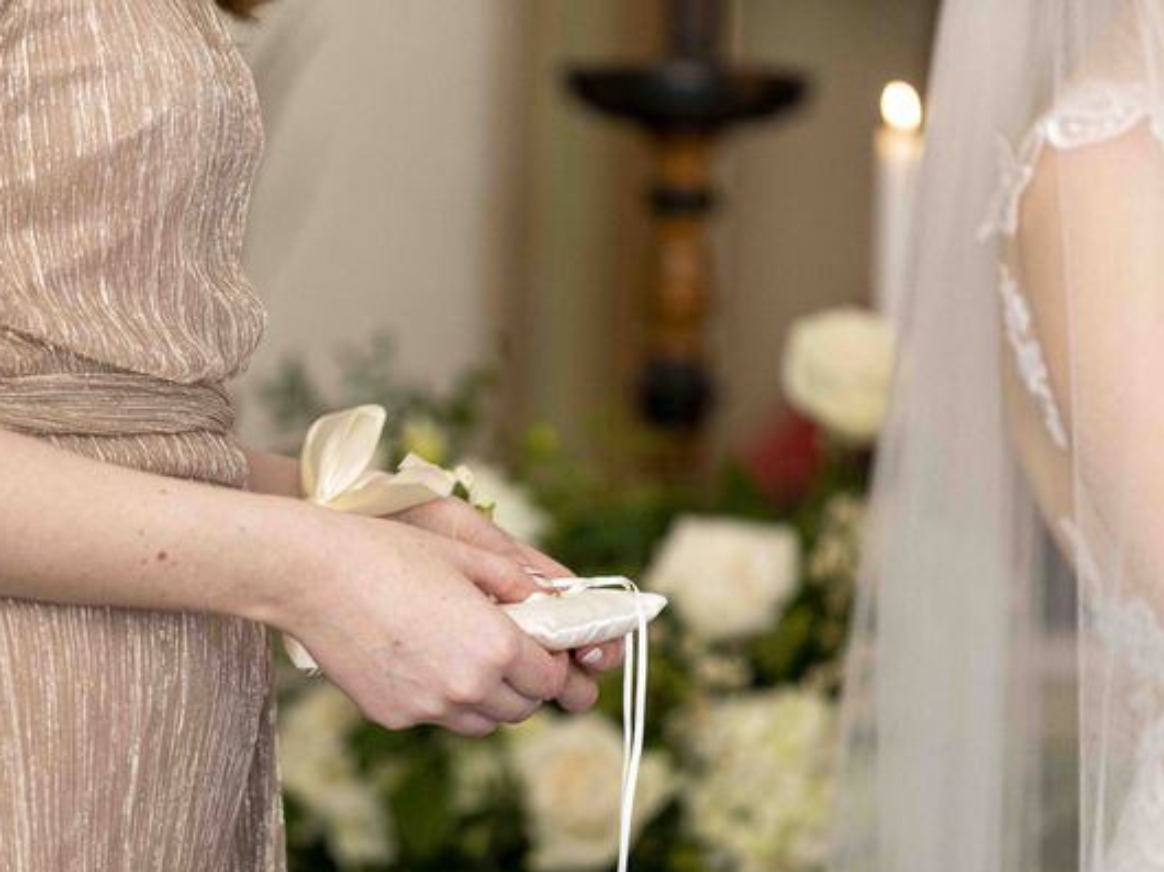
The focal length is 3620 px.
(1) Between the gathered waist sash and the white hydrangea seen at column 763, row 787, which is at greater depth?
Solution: the white hydrangea
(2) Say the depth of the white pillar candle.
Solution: 2.28 m
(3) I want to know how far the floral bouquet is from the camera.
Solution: 2.27 m
